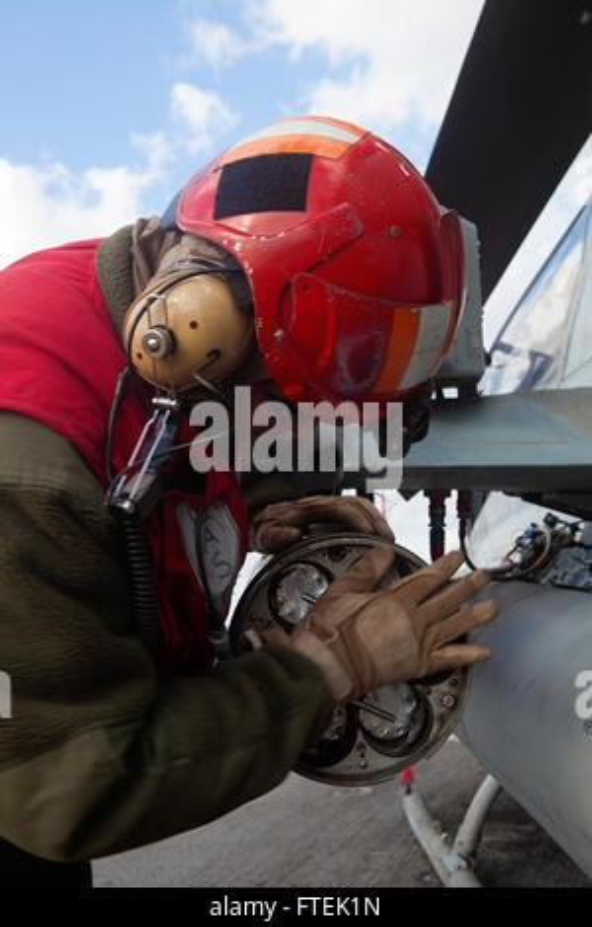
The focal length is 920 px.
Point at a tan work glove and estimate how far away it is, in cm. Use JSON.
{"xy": [391, 624], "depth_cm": 77.1}
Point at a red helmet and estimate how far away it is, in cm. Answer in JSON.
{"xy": [332, 259], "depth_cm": 77.1}
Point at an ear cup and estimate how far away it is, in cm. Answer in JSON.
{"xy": [186, 332], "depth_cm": 70.9}
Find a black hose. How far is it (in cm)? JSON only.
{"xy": [143, 582], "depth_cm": 67.7}
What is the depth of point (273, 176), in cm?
77.1
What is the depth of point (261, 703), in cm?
68.6
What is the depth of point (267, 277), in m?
0.751
